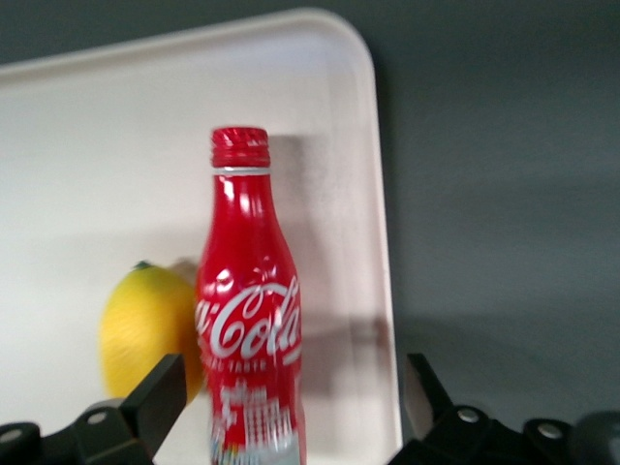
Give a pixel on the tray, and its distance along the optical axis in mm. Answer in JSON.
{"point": [98, 145], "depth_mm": 231}
